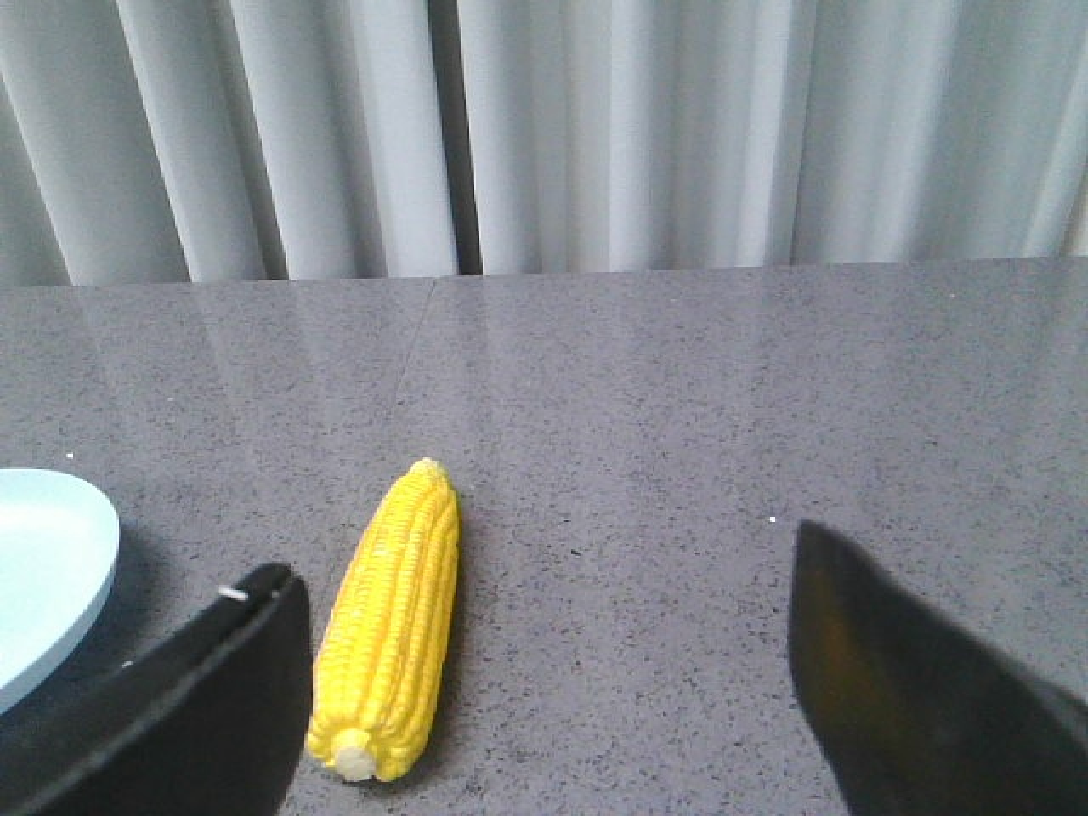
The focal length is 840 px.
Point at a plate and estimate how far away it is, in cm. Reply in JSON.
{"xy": [58, 522], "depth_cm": 44.6}
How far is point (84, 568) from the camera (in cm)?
42.3
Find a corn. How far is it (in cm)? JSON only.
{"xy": [386, 636], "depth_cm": 32.6}
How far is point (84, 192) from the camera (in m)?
0.727
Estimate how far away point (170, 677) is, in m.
0.084
